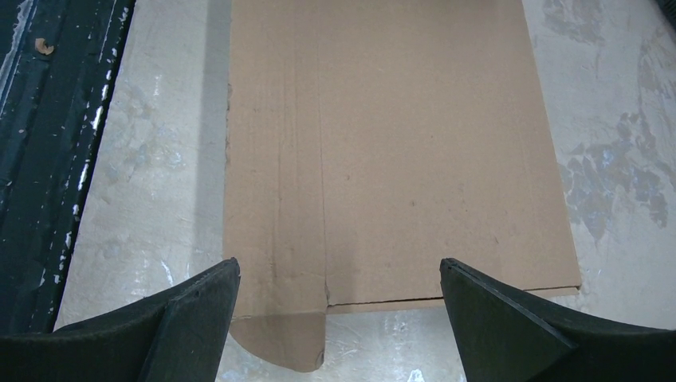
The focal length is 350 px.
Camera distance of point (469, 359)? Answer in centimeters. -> 11.5
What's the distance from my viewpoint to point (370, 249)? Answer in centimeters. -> 21.1
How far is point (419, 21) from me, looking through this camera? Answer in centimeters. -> 26.4
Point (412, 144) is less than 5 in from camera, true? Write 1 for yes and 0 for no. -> 0
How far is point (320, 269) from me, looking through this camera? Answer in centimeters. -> 20.2
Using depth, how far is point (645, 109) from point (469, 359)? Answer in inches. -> 16.8
